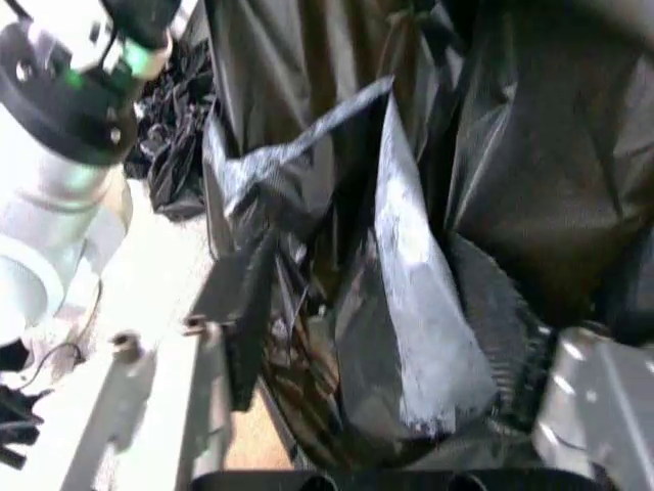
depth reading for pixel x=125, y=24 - 14.5 cm.
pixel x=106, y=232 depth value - 21.9 cm.
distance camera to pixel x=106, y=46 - 14.8 cm.
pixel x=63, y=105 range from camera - 16.0 cm.
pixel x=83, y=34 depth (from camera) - 14.5 cm.
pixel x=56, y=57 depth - 15.3 cm.
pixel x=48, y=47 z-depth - 15.2 cm.
